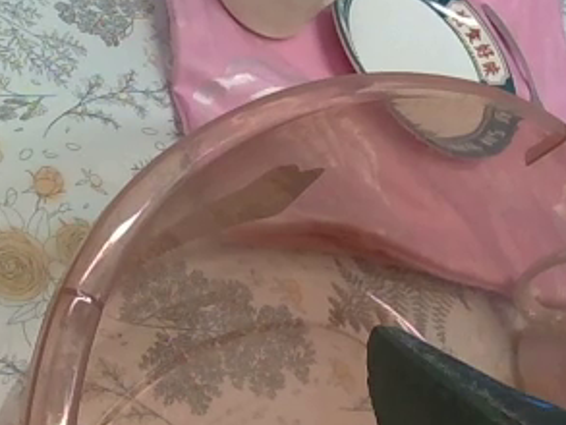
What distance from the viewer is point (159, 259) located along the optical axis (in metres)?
0.427

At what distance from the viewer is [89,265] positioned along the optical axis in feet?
0.716

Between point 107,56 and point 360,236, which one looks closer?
point 107,56

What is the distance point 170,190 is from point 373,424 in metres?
0.279

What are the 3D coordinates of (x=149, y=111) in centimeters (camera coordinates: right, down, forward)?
(-8.4, -6.3, 47.1)

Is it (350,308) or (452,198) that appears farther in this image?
(452,198)

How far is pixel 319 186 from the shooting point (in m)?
0.432

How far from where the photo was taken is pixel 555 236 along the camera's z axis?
0.543 meters

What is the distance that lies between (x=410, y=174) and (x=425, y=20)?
20.0cm

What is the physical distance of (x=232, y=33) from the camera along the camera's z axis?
1.755 feet

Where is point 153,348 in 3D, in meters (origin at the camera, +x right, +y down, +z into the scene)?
(-0.069, 0.073, 0.400)

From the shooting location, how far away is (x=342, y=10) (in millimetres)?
618

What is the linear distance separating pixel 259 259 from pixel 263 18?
182 millimetres

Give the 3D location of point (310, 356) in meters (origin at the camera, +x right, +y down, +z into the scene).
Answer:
(0.015, 0.087, 0.464)

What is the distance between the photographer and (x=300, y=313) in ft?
1.558

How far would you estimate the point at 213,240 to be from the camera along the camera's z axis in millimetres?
457

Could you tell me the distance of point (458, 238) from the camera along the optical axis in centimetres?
55.9

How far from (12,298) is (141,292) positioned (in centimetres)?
7.5

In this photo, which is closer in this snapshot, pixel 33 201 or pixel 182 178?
pixel 182 178

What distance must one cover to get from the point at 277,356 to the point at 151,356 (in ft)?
0.276

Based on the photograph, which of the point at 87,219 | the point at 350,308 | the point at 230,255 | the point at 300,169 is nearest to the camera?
the point at 300,169

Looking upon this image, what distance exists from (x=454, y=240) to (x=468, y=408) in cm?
45.8

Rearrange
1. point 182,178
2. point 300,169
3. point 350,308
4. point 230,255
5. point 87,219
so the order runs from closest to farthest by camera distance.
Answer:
point 182,178
point 300,169
point 87,219
point 230,255
point 350,308
